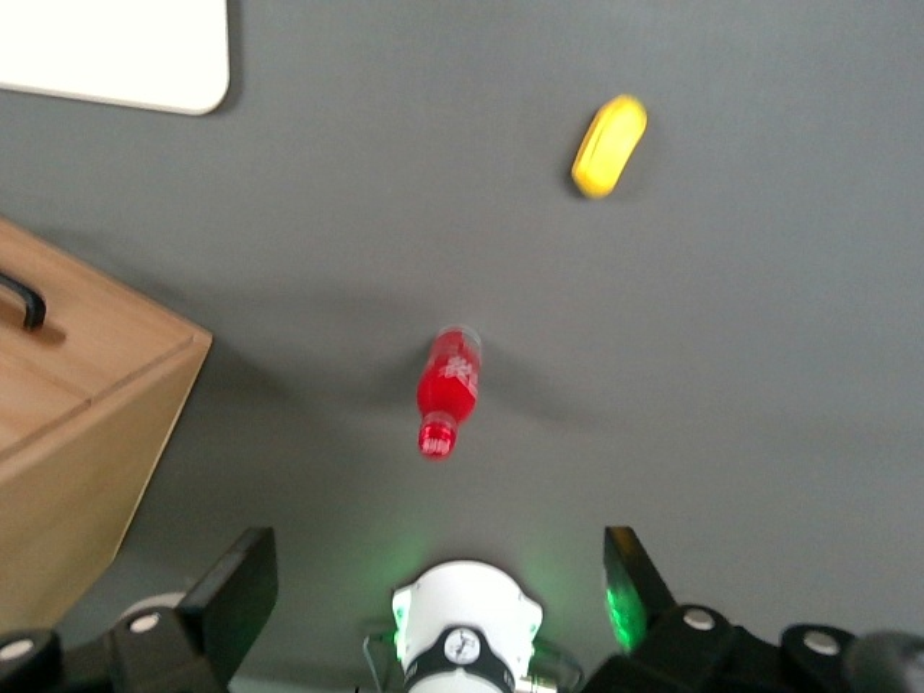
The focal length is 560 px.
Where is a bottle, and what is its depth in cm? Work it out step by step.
Location: (448, 390)
Endpoints: (417, 390), (476, 396)
Apparent size = √((476 − 417)² + (396 − 390)²) = 59 px
True size ≈ 5.0 cm
Distance = focal length × true size ÷ apparent size = 560 × 5.0 ÷ 59 = 47.5 cm
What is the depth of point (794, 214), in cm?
51.1
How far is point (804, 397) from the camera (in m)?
0.579
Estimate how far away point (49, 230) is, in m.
0.555
